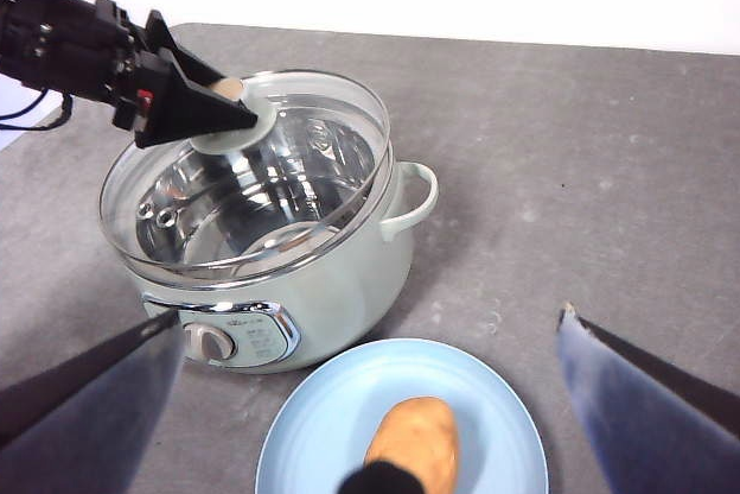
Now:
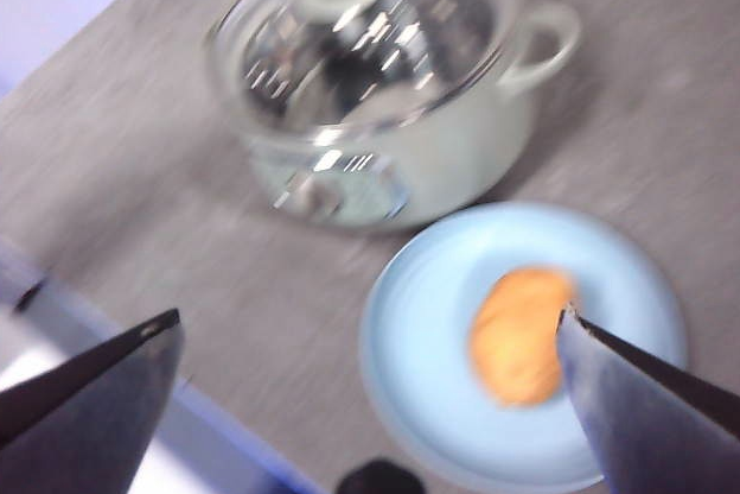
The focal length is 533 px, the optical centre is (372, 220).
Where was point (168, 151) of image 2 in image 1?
[55, 300]
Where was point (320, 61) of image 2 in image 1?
[216, 206]
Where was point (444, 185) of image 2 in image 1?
[333, 323]
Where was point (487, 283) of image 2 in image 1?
[381, 414]
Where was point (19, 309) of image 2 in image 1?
out of view
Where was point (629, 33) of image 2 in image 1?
[485, 178]
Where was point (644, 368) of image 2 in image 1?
on the gripper
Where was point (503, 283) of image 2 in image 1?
[392, 415]
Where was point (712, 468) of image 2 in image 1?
on the gripper
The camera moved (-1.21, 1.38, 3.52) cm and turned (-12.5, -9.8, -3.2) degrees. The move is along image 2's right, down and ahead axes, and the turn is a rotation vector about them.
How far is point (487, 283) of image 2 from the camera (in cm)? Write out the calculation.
In image 1: (381, 414)
Lens distortion: small
Without the rotation = (381, 414) rotated by (12.5, 9.8, 3.2) degrees = (463, 295)
Disparity in x = 463 - 487 = -24 px
Pixels from centre = 463 - 372 = 91 px
Depth = (focal length · move right - pixels from centre · move ahead) / disparity = (533 · (-1.21) - 91 · 3.52) / (-24) = (-644.93 - 320.32) / (-24) = -965.25 / (-24) = 40.2 cm
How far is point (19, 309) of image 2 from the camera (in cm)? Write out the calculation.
In image 1: out of view, so can't triangulate
Estimated depth ≈ 53.1 cm
